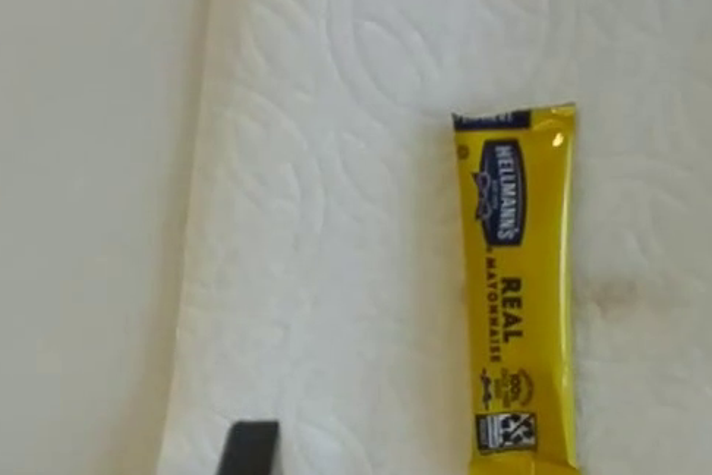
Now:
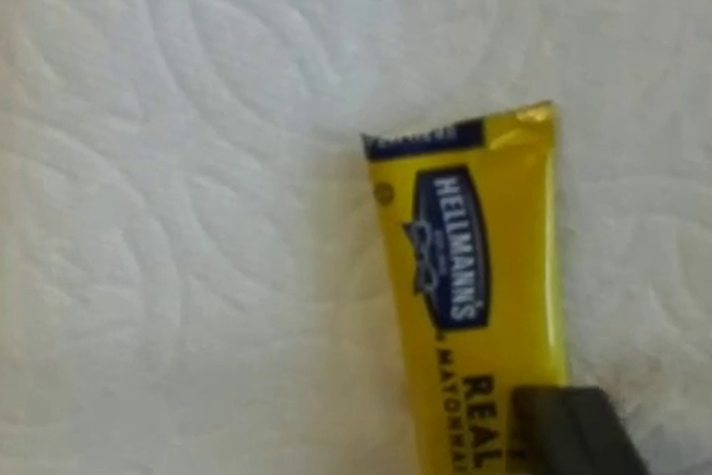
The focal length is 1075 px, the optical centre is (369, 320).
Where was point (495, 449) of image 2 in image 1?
[518, 330]
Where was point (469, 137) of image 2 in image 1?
[520, 121]
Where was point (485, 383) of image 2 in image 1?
[516, 283]
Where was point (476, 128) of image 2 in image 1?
[526, 116]
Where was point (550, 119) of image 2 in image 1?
[573, 114]
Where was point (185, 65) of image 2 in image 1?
[345, 61]
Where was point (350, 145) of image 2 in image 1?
[444, 120]
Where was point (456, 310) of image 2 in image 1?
[501, 232]
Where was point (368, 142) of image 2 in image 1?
[455, 119]
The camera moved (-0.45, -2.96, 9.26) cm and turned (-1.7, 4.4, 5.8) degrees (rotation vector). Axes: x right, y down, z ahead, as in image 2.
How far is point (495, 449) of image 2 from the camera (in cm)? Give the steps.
Same point in image 1: (518, 330)
Lens distortion: small
With the camera's turn undone = (518, 330) rotated by (1.7, -4.4, -5.8) degrees = (433, 287)
Disparity in y = 287 - 449 = -162 px
Pixels from centre = 287 - 320 = -33 px
Depth = (focal length * move down - pixels from centre * move ahead) / disparity = (1075 * (-2.96) - (-33) * 9.26) / (-162) = (-3182 - (-305.58)) / (-162) = -2876.42 / (-162) = 17.8 cm
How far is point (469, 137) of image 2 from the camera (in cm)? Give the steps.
Same point in image 1: (520, 121)
Lens distortion: small
With the camera's turn undone = (520, 121) rotated by (1.7, -4.4, -5.8) degrees = (415, 79)
Disparity in y = 79 - 137 = -58 px
Pixels from centre = 79 - 320 = -241 px
Depth = (focal length * move down - pixels from centre * move ahead) / disparity = (1075 * (-2.96) - (-241) * 9.26) / (-58) = (-3182 - (-2231.66)) / (-58) = -950.34 / (-58) = 16.4 cm
